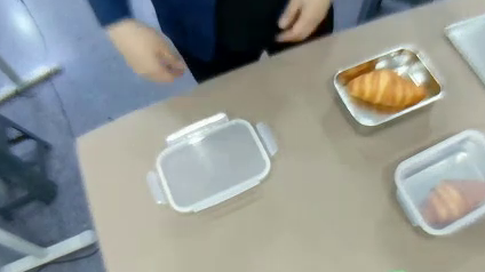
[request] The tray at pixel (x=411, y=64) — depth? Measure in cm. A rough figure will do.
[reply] About 75 cm.
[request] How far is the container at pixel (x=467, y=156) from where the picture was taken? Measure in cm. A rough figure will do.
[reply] About 69 cm.
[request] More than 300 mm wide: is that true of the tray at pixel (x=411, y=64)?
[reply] Nope.
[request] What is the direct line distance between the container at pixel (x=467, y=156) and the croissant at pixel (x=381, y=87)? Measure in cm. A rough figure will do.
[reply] About 20 cm.
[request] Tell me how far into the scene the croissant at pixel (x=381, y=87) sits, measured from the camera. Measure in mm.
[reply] About 716 mm.
